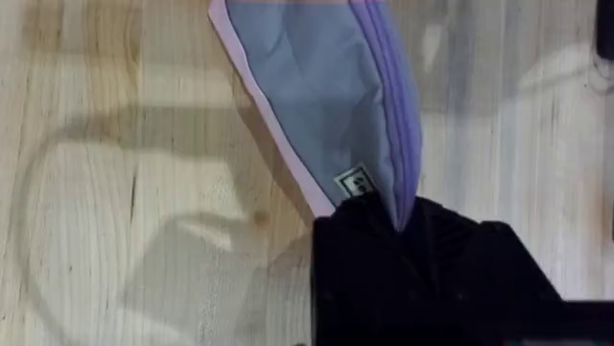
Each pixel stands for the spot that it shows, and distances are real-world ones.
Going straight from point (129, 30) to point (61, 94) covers 0.059 m.
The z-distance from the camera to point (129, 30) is 0.229 m.
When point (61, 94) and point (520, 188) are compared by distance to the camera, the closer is point (61, 94).
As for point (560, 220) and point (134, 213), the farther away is point (560, 220).
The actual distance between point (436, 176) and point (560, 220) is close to 0.130 m.
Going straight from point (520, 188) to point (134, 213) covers 0.305 m.
